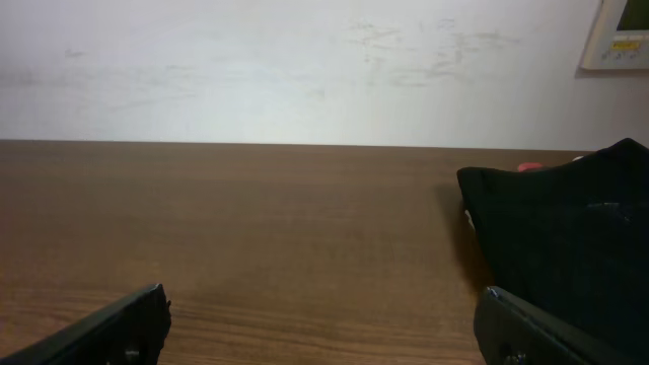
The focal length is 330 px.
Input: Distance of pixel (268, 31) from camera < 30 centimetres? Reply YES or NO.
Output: NO
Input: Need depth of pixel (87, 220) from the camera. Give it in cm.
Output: roughly 43.7 centimetres
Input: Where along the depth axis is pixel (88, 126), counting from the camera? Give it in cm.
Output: roughly 66.5 centimetres
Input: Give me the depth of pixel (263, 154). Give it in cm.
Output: roughly 60.6 centimetres
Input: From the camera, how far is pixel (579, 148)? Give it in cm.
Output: roughly 59.6 centimetres
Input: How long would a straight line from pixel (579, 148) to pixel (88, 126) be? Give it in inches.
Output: roughly 37.4 inches
